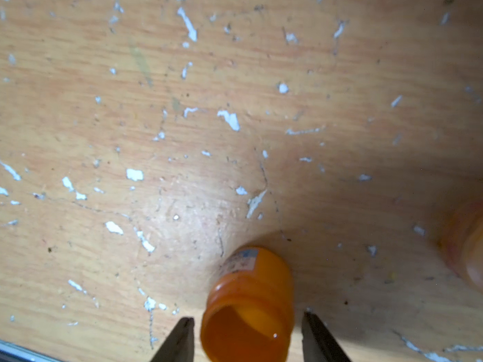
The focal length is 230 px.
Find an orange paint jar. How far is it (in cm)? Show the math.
Location: (250, 287)
Opposite edges: (207, 303), (293, 322)
Size in pixels = sqrt((293 - 207)^2 + (322 - 303)^2) = 88 px
Real size: about 3.1 cm
Distance from the camera = focal length * real size / size in pixels = 230 * 3.1 / 88 = 8.1 cm
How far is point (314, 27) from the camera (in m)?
0.078
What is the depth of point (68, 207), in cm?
11.6
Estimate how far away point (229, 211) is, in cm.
10.0
